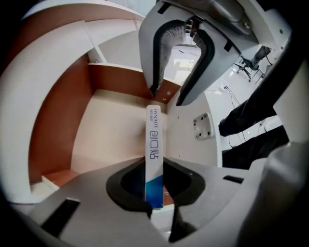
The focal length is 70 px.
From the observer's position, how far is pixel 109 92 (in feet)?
0.67

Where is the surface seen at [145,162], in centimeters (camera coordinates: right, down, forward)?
(-1.2, 5.2, 8.8)

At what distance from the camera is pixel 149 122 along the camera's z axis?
11.4cm

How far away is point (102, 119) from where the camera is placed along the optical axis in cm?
17.8

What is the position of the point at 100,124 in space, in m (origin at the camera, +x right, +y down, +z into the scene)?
(-0.148, 0.005, 0.172)

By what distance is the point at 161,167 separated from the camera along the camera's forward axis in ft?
0.28

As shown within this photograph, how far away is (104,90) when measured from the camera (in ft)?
0.66

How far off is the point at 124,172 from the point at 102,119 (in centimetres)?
17.7

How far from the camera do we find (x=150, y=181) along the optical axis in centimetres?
8.4

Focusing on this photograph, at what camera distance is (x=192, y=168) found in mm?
64

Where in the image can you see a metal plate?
[202,127]

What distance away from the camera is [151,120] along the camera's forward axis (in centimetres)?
11.4
